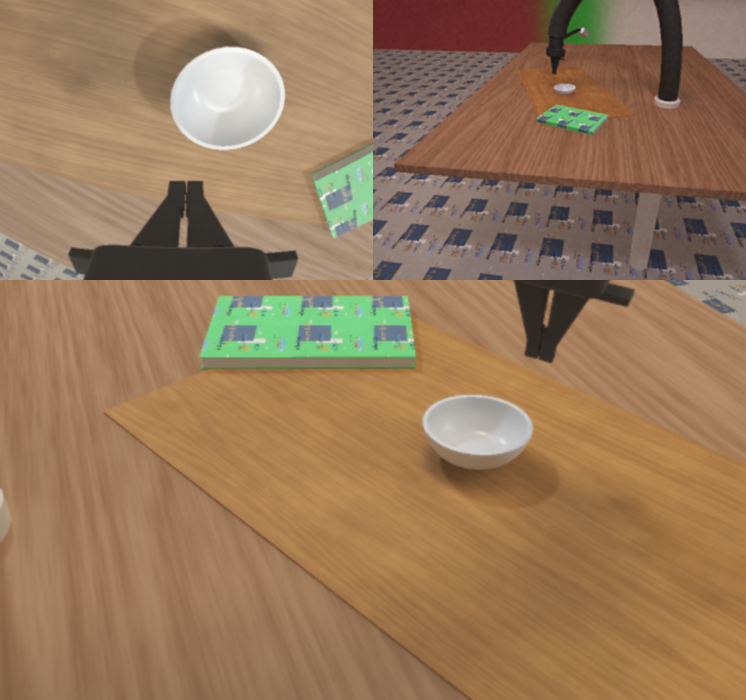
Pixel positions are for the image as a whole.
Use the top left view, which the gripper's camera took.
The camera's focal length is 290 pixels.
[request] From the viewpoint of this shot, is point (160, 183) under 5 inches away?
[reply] no
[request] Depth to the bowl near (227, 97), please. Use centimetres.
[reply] 23.2 centimetres
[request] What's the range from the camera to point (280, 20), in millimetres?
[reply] 198 millimetres
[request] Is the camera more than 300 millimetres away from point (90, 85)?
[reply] no
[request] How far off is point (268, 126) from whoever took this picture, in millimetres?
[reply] 219 millimetres
